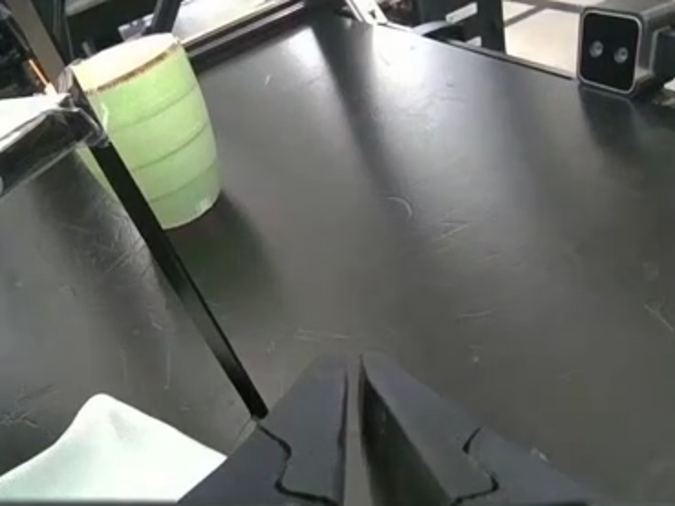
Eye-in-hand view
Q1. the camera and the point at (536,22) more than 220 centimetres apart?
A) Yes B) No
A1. A

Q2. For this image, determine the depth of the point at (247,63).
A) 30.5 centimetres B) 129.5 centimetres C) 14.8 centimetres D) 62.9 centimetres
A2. D

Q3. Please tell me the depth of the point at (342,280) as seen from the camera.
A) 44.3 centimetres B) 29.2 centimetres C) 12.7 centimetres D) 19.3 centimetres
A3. B

